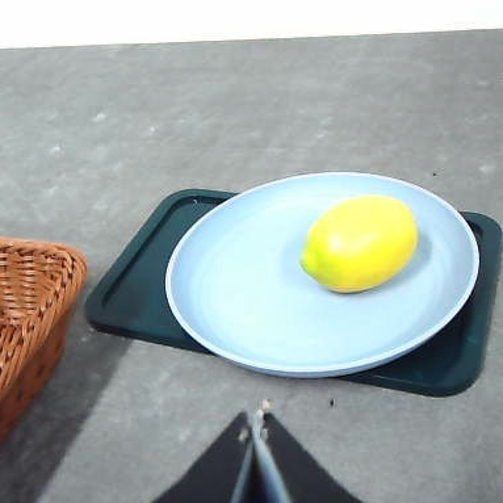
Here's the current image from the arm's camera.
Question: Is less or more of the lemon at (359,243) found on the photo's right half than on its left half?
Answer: more

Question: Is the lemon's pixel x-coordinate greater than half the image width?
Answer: yes

